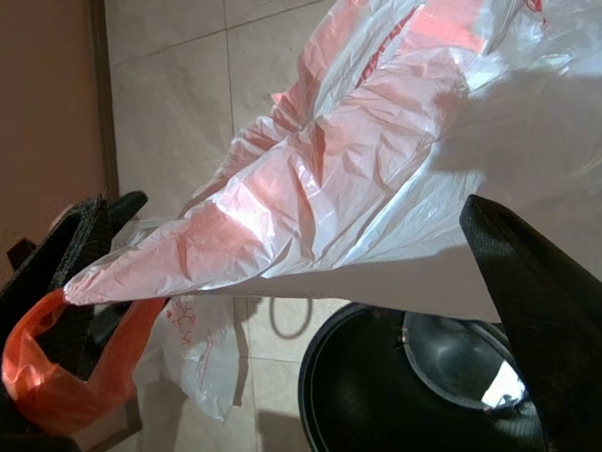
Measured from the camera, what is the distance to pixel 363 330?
2.118 ft

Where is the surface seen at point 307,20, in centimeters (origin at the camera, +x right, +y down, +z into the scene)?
(0.8, -34.5, 78.7)

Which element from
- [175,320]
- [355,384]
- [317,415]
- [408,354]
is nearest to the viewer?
[317,415]

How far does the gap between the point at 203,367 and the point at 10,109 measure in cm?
56.7

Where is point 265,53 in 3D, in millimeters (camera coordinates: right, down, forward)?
(-66, -304, 820)

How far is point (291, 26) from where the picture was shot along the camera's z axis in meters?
0.798

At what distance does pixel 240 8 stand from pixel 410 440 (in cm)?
75.2

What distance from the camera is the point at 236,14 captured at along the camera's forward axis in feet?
2.756

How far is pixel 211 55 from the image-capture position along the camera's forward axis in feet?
2.837

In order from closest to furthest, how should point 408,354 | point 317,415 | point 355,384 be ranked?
point 317,415, point 355,384, point 408,354

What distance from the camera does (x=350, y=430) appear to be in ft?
1.863

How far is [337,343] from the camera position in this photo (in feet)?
1.896

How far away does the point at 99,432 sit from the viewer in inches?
36.00

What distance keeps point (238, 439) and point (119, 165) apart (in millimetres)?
618

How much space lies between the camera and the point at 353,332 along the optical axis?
61.9 centimetres

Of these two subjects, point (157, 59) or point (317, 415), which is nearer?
point (317, 415)

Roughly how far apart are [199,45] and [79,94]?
273 mm

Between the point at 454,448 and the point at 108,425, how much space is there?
0.691m

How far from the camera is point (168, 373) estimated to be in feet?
3.105

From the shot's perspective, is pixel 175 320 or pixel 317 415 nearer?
pixel 317 415

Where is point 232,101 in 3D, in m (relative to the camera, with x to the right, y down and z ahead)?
(-0.130, -0.230, 0.851)

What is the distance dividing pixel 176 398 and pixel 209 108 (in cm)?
59.3

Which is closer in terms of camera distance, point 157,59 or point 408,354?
point 408,354
